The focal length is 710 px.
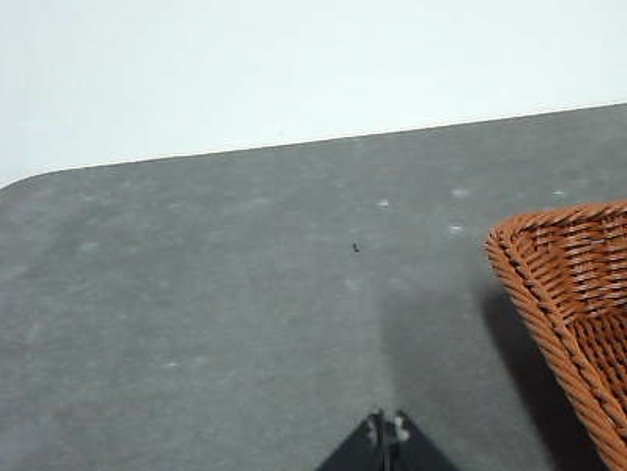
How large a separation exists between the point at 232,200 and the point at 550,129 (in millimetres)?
332

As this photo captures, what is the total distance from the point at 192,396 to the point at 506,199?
317 millimetres

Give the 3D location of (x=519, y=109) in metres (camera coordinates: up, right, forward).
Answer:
(0.140, 0.227, 0.785)

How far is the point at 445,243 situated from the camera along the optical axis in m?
0.518

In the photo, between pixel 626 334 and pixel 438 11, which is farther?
pixel 438 11

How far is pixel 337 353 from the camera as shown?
15.85 inches

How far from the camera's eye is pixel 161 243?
58.6 cm

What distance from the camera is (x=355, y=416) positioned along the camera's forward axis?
349mm

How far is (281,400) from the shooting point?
369 mm

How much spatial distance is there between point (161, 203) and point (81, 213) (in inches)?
2.83

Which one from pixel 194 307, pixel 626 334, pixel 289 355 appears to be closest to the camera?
pixel 626 334

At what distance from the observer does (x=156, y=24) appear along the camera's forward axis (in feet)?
2.424

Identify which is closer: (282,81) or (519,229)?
(519,229)

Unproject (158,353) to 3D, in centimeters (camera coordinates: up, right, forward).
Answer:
(-7.0, -9.1, 42.9)

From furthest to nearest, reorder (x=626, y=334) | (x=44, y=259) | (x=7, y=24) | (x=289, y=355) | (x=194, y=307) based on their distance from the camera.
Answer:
(x=7, y=24) → (x=44, y=259) → (x=194, y=307) → (x=289, y=355) → (x=626, y=334)

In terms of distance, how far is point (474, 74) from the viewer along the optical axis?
2.523 feet

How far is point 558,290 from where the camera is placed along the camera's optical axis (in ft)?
1.247

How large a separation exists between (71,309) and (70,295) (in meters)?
0.024

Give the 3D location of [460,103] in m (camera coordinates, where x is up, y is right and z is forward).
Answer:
(0.144, 0.160, 0.781)

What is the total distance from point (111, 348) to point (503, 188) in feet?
1.123

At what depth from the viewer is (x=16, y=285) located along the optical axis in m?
0.544

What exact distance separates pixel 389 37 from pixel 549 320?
1.709ft

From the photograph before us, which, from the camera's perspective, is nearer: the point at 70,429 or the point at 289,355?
the point at 70,429
